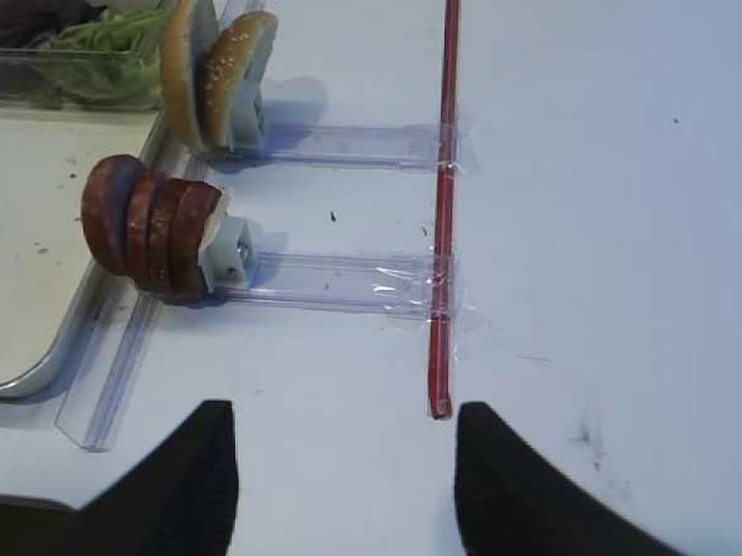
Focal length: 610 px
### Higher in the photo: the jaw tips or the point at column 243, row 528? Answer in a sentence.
The jaw tips are higher in the photo.

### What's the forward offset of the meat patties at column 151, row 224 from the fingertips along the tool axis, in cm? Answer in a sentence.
Counting only the direction the gripper points, the meat patties at column 151, row 224 is ahead of the jaw tips by 19.5cm.

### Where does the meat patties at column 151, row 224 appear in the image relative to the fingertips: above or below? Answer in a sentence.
The meat patties at column 151, row 224 appears above the fingertips in the image.

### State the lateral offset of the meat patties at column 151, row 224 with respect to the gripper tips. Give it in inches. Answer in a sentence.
The side offset from the fingertips to the meat patties at column 151, row 224 works out to 3.8in to the left.

